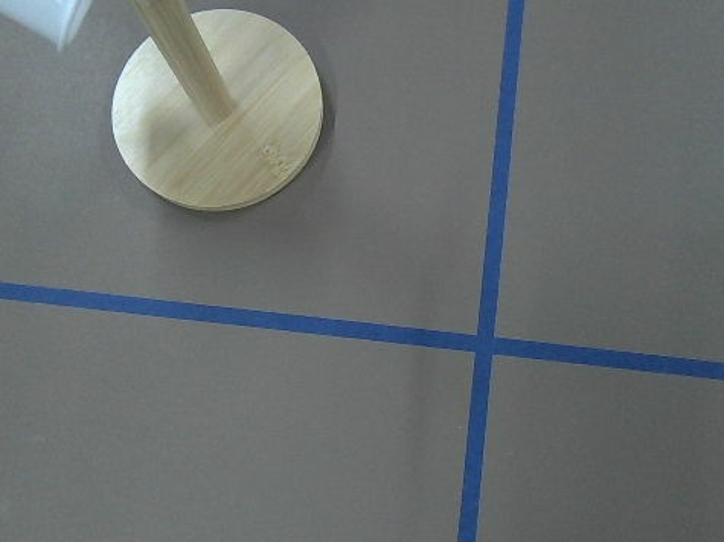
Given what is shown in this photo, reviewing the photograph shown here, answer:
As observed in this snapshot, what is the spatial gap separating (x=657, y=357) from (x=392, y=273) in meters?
0.159

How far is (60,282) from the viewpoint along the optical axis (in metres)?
0.426

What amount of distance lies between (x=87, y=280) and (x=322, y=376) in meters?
0.152

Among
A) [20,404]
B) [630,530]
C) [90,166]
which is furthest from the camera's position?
[90,166]

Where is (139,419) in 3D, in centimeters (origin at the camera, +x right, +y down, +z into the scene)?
(-12.7, 8.5, 40.5)

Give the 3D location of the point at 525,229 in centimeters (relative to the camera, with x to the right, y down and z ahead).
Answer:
(9.6, -2.5, 41.8)

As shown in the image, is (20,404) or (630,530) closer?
(630,530)

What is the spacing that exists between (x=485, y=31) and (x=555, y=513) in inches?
11.49

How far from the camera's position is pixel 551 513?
0.382 metres

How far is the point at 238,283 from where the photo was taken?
420 millimetres

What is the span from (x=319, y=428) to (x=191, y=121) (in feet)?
0.651

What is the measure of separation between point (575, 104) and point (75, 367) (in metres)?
0.336

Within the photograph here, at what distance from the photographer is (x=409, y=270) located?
1.366 ft

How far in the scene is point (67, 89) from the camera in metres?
0.453

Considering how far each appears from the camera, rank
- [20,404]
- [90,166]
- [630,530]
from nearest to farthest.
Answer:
1. [630,530]
2. [20,404]
3. [90,166]

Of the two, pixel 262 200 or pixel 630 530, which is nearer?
pixel 630 530

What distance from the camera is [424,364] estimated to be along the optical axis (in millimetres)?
404

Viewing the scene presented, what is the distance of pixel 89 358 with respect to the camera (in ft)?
1.360

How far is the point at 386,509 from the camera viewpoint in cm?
38.7

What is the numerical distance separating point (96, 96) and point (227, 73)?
0.086m

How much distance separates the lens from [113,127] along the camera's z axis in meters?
0.436

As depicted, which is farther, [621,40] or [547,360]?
[621,40]

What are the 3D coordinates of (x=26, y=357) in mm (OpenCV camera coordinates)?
(-196, 50, 417)
